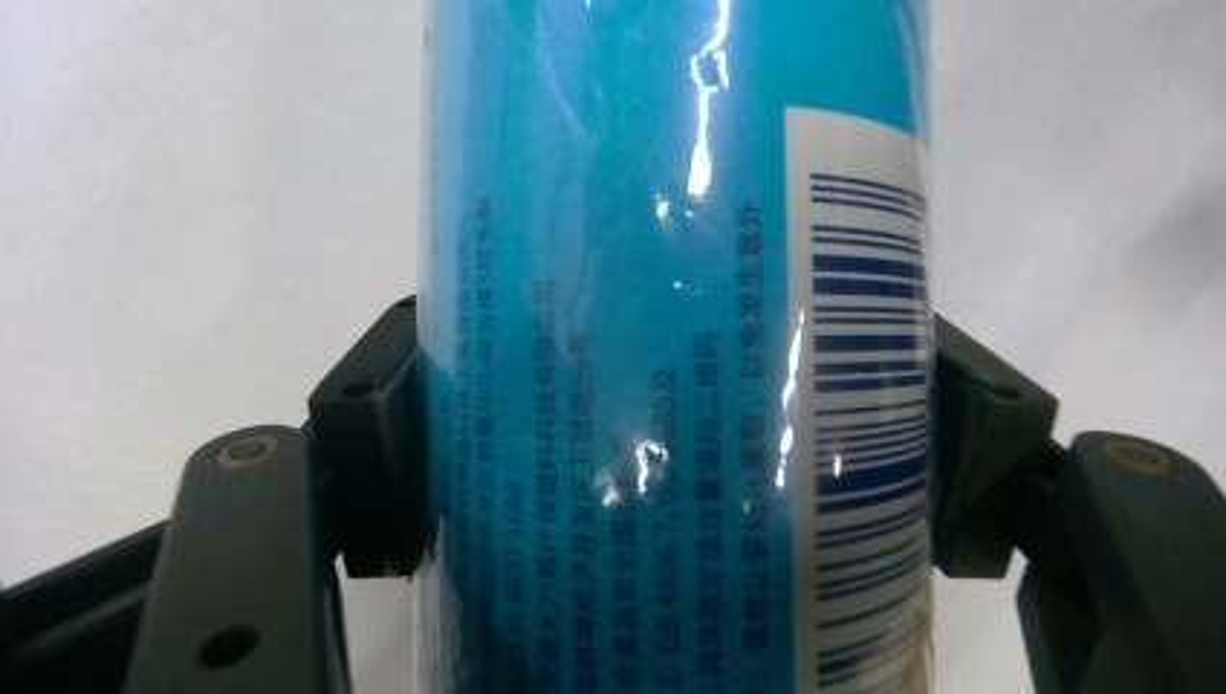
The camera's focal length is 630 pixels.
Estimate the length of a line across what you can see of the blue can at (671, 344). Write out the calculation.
Physical size ≈ 6.1 cm
Endpoints: (422, 343), (931, 347)
Apparent size = √((931 − 422)² + (347 − 343)²) = 509 px
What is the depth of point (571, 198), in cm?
6.3
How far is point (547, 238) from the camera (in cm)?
6.4
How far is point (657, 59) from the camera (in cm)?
6.1
